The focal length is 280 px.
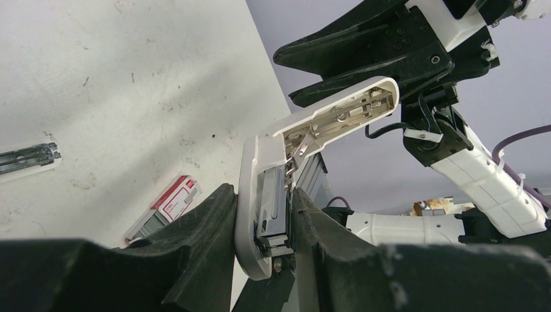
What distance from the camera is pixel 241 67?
1.889 feet

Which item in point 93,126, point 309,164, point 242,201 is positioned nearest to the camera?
point 242,201

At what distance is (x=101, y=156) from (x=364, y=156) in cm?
66.7

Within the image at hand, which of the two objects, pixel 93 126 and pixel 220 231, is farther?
pixel 93 126

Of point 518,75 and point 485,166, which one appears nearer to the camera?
point 485,166

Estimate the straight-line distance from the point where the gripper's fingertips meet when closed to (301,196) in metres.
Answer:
0.03

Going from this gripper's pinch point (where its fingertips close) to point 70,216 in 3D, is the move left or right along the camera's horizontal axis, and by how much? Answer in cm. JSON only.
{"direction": "left", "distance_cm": 20.2}

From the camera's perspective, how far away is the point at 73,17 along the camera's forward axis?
0.31m

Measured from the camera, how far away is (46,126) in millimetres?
275

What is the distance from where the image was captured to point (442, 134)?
1.030ft

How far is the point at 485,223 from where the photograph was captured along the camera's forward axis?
0.44 meters

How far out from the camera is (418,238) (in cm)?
47.8

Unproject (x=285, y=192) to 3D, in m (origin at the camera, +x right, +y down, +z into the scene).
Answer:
(0.006, 0.016, 0.142)

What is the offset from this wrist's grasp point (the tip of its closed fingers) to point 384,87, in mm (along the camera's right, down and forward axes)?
(73, -61, 21)

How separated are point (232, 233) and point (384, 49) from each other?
0.21 meters

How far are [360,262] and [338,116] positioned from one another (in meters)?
0.15

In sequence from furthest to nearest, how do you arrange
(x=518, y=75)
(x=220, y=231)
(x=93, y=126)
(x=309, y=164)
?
(x=309, y=164), (x=518, y=75), (x=93, y=126), (x=220, y=231)

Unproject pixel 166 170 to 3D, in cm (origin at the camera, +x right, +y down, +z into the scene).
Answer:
(-14.9, 1.5, 38.9)

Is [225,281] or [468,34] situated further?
[468,34]

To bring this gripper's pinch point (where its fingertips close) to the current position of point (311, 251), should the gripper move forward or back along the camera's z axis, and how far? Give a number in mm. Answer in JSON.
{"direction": "back", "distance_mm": 71}

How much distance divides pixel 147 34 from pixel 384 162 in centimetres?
65.4

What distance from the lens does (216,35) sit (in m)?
0.52

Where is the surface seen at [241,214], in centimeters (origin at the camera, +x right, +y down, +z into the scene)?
(-1.5, 2.6, 13.0)

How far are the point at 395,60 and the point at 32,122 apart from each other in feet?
1.09

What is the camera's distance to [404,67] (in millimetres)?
219

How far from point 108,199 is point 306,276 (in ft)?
0.99

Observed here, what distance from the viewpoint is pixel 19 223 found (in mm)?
249
